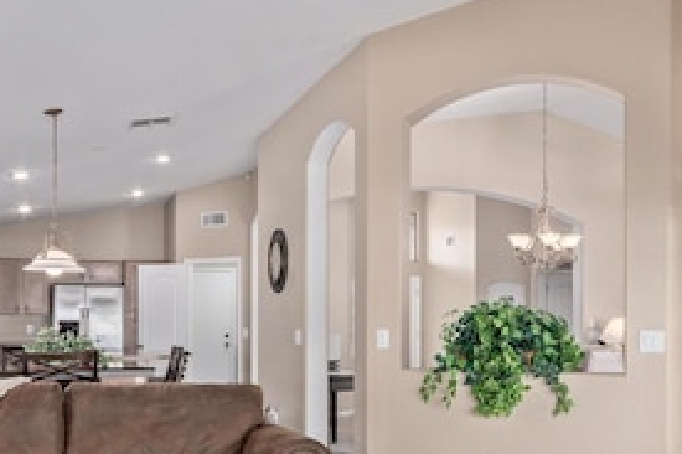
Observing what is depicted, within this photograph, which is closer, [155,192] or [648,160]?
[648,160]

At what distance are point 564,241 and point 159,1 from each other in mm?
4658

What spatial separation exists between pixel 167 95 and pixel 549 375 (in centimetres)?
313

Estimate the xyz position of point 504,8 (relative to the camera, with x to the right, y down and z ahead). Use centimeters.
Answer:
(98, -129, 509)

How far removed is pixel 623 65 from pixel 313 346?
128 inches

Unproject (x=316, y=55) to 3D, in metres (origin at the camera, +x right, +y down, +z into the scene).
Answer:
(-0.17, -1.13, 5.69)

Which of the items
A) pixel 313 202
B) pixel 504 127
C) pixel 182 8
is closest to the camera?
pixel 182 8

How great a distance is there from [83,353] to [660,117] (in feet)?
14.2

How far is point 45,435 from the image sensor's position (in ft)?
12.1

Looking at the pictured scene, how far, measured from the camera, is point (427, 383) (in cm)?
483

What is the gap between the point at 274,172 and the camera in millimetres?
7682

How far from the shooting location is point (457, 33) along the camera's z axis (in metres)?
5.22

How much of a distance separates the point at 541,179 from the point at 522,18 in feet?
10.0

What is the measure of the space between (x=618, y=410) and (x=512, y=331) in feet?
2.40

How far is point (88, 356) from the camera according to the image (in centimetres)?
618

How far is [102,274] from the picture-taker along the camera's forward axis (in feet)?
35.6

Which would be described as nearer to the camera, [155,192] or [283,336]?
[283,336]

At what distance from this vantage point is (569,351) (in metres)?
4.58

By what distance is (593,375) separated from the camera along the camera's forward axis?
457cm

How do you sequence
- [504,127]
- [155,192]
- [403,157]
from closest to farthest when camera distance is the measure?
[403,157] → [504,127] → [155,192]

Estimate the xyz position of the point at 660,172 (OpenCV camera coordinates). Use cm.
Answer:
(176, -29, 458)

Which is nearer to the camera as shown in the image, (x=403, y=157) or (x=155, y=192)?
(x=403, y=157)

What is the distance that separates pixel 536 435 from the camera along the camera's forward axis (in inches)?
182
